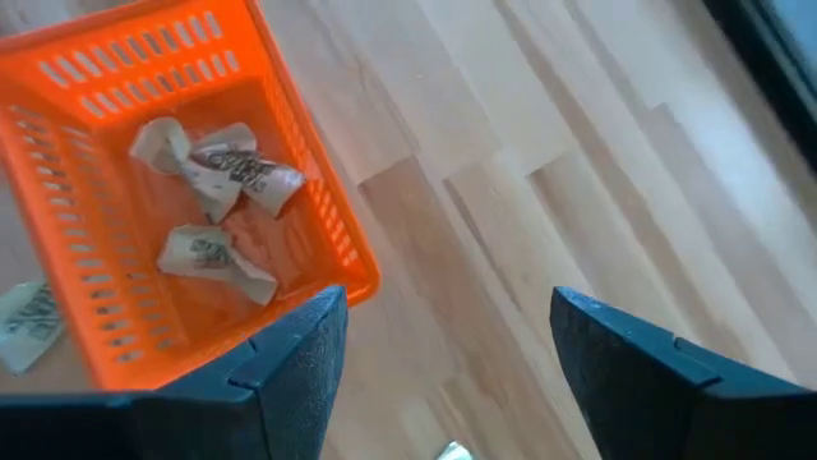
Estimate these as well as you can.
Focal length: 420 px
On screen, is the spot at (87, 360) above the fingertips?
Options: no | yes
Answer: no
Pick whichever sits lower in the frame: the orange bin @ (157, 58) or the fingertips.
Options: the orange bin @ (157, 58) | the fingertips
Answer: the fingertips
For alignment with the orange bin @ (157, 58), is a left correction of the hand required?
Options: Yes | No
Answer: Yes
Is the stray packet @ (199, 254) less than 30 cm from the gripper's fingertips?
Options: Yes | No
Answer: Yes
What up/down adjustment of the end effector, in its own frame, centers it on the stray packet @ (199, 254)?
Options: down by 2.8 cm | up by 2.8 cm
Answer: down by 2.8 cm
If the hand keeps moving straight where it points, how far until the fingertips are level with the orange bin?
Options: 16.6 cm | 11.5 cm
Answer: 11.5 cm
